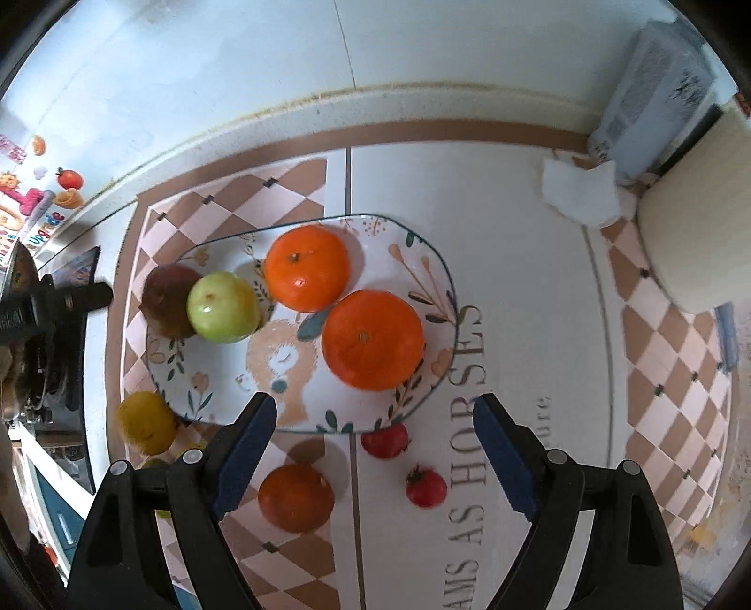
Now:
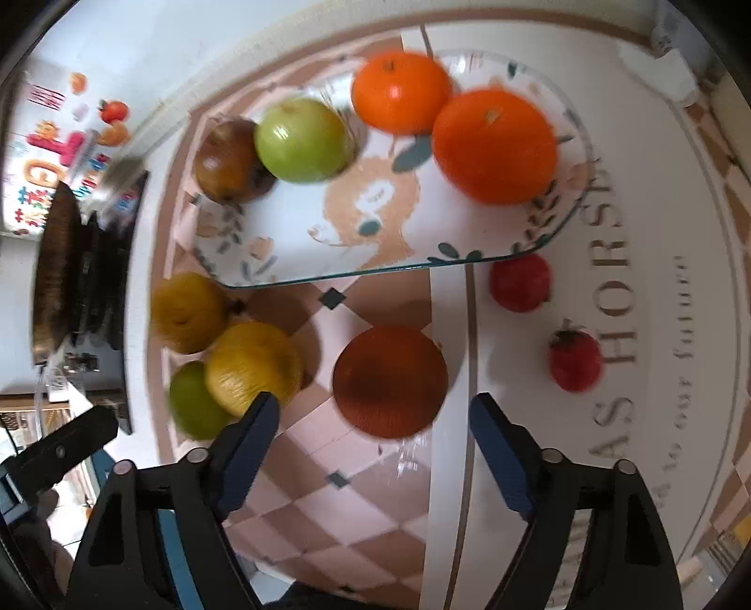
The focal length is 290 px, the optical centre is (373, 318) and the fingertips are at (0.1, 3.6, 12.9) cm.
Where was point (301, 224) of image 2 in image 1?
[230, 369]
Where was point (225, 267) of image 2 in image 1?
[175, 396]
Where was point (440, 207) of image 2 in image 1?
[330, 376]
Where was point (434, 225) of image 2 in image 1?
[325, 393]
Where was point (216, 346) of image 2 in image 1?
[172, 450]
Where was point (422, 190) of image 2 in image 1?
[318, 360]
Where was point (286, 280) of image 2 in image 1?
[222, 423]
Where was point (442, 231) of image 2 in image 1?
[330, 398]
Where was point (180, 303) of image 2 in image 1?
[146, 424]
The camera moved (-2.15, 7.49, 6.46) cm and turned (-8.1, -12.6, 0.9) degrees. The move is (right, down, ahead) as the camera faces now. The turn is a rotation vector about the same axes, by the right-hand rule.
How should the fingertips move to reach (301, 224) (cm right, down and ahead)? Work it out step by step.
Same point in image 1: (230, 369)
Lens distortion: too large to triangulate
Depth by eye: about 18.2 cm
Right of the camera: about -4.8 cm
Down from the camera: about -6.2 cm
From the fingertips = (right, down, depth) - fingertips = (-4.8, -6.2, 18.2) - (0.1, 3.6, 12.9) = (-4.9, -9.8, 5.3) cm
Would the fingertips close on that exact spot? no
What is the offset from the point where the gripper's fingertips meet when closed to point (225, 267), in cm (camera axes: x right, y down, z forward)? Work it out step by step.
Same point in image 1: (175, 396)
Lens distortion: too large to triangulate
Depth by eye: about 18.6 cm
Right of the camera: about -10.6 cm
Down from the camera: about -3.7 cm
From the fingertips = (right, down, depth) - fingertips = (-10.6, -3.7, 18.6) - (0.1, 3.6, 12.9) = (-10.7, -7.3, 5.7) cm
Would the fingertips close on that exact spot? no
